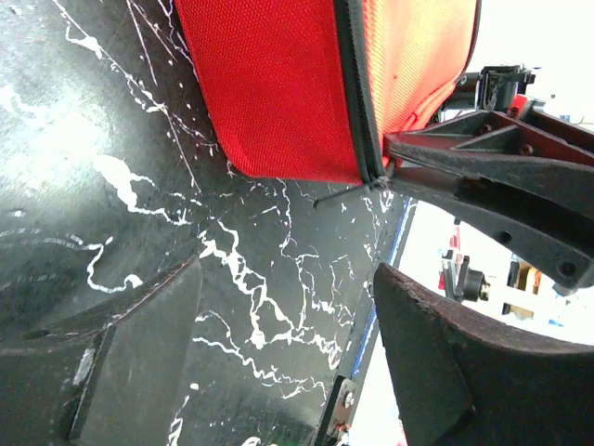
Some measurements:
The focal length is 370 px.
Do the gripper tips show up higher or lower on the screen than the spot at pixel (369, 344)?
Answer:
Higher
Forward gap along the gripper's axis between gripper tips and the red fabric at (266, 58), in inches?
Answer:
About 3.0 inches
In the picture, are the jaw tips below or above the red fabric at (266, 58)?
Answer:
Below
